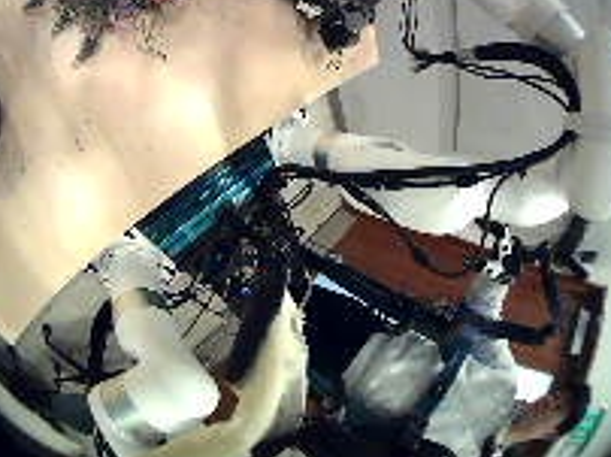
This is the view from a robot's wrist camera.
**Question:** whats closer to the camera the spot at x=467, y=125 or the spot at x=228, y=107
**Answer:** the spot at x=228, y=107

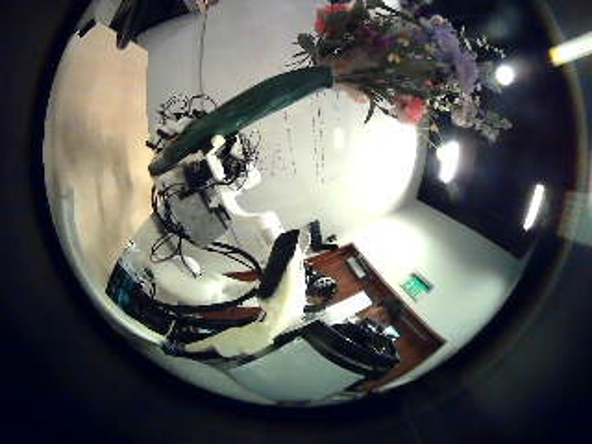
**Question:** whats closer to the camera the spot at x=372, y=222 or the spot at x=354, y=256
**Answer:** the spot at x=354, y=256

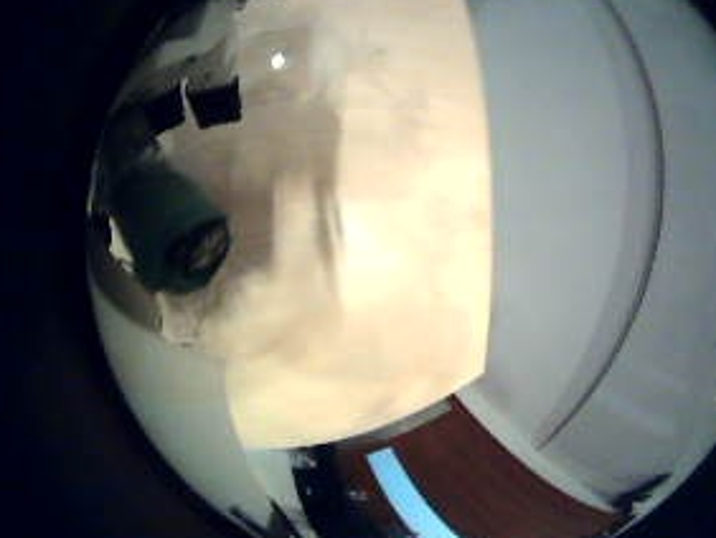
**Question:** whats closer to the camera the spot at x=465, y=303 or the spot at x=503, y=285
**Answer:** the spot at x=465, y=303

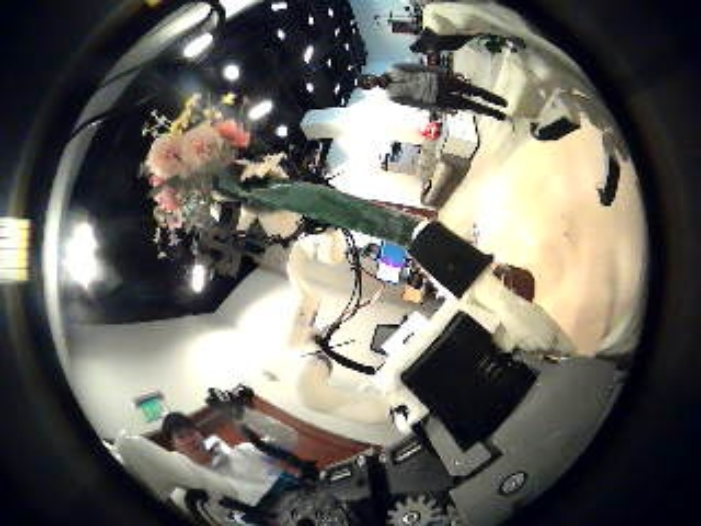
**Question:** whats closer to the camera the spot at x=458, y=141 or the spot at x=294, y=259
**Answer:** the spot at x=294, y=259

